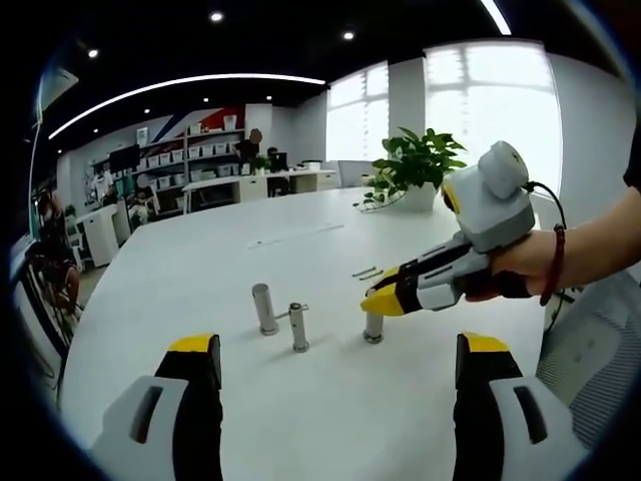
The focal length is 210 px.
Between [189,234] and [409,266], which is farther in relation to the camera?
[189,234]

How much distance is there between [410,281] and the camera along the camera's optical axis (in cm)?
18.1

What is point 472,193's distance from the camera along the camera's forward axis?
129 mm

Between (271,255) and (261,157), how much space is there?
3275mm

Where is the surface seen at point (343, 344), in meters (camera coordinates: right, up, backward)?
(0.011, -0.116, -0.228)

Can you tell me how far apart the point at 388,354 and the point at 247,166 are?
372.8cm

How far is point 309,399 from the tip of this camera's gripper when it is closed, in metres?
0.101

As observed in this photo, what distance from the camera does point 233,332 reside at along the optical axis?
0.235 meters

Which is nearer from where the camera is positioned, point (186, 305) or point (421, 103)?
point (186, 305)

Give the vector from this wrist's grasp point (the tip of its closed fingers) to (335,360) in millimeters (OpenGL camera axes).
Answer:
(-2, -67, -91)

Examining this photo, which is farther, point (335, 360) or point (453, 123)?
point (453, 123)

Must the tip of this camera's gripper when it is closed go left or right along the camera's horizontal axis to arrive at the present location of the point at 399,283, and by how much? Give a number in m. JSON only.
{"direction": "right", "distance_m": 0.057}

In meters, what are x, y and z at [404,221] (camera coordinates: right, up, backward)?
(0.239, 0.074, -0.688)

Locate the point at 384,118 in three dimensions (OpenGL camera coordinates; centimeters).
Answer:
(83.0, 205.0, -297.9)

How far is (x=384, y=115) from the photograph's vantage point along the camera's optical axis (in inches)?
116.84

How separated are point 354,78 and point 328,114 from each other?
110.6 cm

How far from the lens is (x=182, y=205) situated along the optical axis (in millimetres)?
3868

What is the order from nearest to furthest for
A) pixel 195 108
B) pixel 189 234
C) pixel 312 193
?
1. pixel 189 234
2. pixel 312 193
3. pixel 195 108

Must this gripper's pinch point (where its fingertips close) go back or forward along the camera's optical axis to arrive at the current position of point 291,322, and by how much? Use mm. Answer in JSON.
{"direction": "forward", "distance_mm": 84}

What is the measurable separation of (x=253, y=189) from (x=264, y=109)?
3551 millimetres

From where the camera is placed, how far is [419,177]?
748mm

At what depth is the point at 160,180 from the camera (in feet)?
11.596

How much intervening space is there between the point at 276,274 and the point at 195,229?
45.1 cm

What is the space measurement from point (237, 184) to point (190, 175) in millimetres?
2354

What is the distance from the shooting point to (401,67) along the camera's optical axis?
2252 mm

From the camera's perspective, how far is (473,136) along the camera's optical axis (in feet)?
6.128

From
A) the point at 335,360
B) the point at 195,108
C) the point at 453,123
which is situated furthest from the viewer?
the point at 195,108
